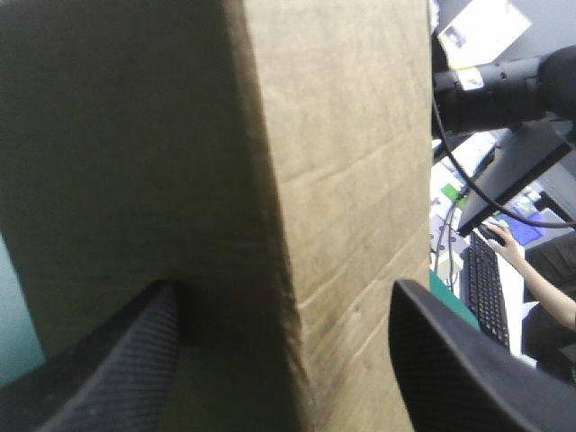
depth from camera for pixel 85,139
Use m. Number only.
0.118
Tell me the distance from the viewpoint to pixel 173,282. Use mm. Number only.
115
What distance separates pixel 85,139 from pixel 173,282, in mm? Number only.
44
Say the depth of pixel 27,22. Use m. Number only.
0.116
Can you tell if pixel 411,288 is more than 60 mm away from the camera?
yes
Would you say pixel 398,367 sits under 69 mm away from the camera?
no
